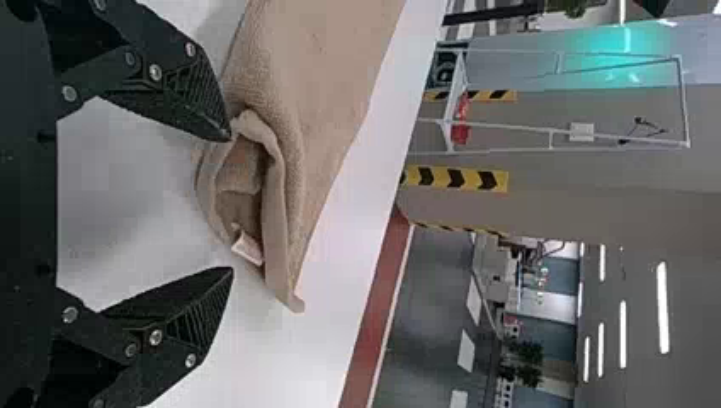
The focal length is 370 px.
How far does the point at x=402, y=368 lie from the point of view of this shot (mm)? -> 3293
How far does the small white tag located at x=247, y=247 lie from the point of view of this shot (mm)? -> 253
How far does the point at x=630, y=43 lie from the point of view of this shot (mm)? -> 2285
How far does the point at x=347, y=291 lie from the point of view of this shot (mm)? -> 403
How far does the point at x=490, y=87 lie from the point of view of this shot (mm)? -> 2476
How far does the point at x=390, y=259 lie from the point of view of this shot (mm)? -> 2810
